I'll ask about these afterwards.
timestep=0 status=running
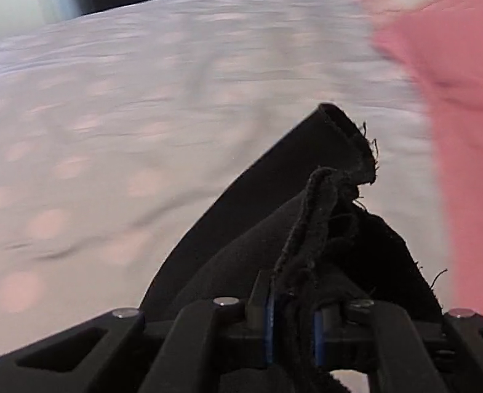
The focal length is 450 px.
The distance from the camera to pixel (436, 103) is 746 mm.
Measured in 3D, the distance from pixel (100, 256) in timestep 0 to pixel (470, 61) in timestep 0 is 668 mm.
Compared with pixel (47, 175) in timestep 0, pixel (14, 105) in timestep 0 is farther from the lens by 257 mm.
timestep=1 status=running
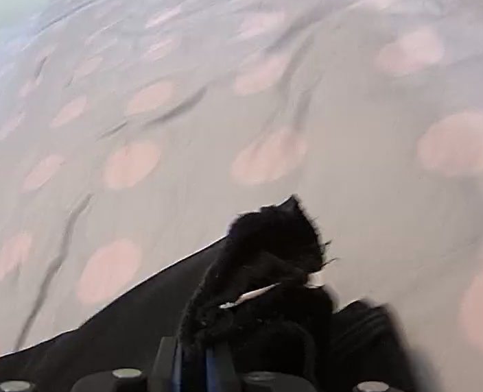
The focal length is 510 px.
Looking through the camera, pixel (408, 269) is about 331 mm away.
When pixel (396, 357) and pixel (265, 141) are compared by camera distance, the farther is pixel (265, 141).
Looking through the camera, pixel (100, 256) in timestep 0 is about 662 mm away.
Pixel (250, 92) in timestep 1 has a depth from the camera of 568 mm.
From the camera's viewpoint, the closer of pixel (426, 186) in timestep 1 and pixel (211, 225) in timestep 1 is pixel (426, 186) in timestep 1.
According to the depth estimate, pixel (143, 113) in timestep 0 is 932 mm from the camera.
